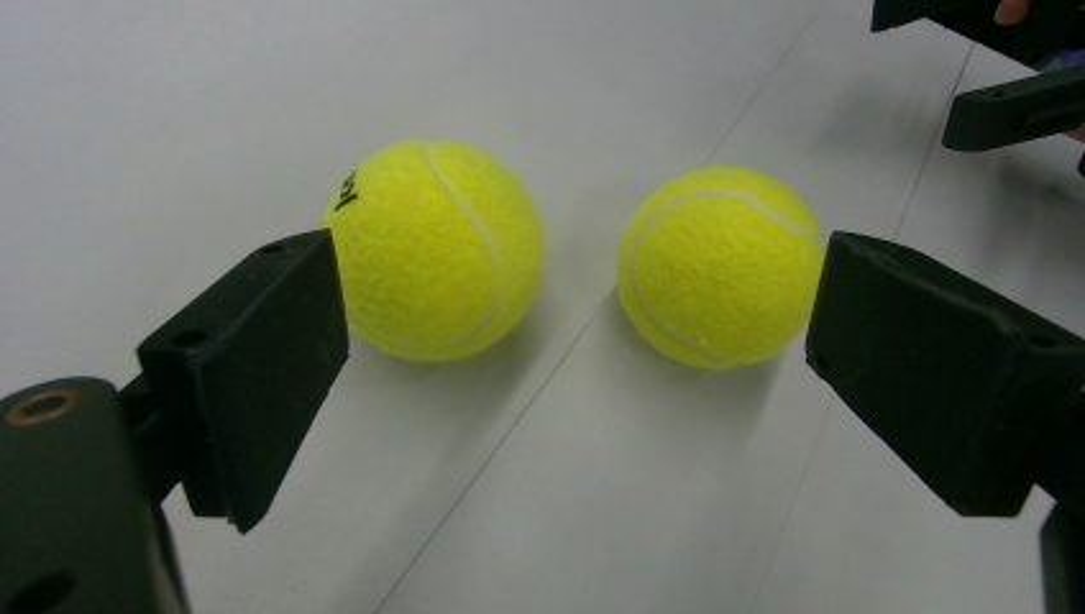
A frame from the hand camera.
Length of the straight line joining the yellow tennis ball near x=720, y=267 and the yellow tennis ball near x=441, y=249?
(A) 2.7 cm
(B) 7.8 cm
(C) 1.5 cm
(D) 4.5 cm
B
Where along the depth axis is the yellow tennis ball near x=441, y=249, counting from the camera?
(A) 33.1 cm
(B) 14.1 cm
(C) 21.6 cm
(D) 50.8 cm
B
